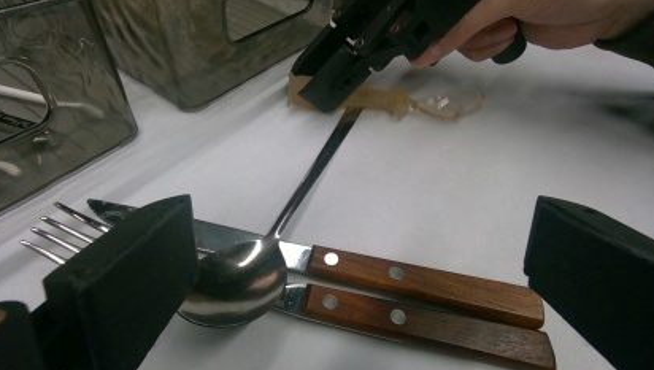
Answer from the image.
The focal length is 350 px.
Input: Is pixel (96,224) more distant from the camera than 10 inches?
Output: no
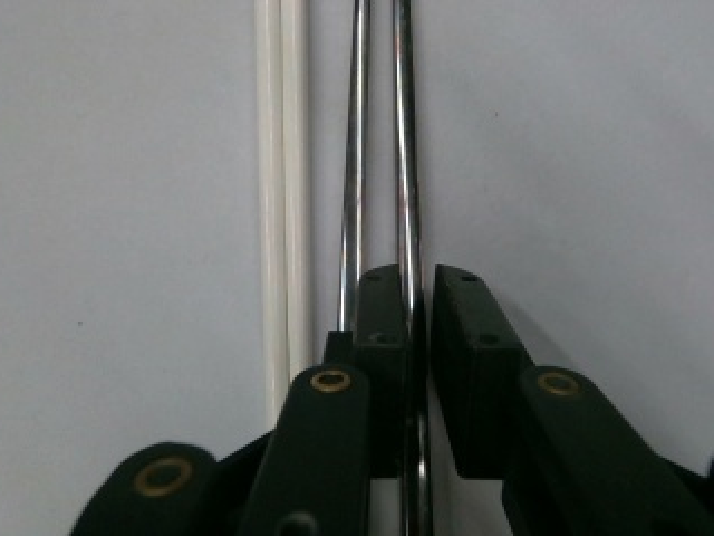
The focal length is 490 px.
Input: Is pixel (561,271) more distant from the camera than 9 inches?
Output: no
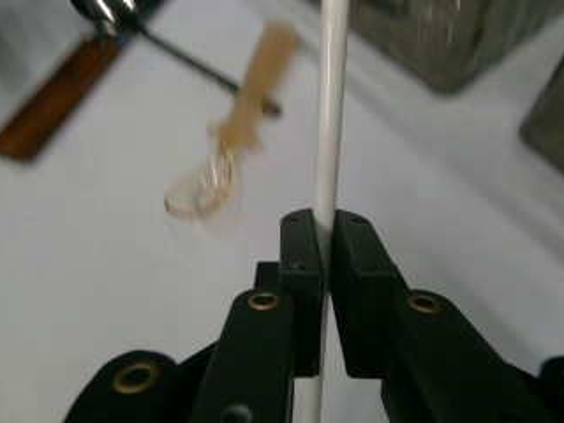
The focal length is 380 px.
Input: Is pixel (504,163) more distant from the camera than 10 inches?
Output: no
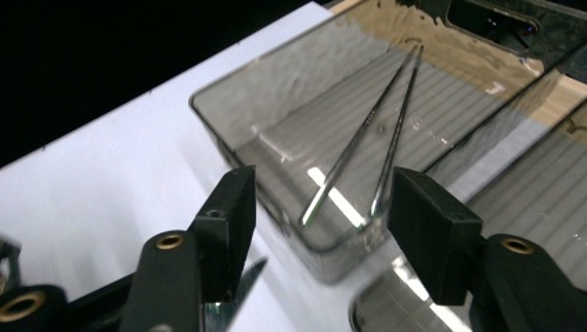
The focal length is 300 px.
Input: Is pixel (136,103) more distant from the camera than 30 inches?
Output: no
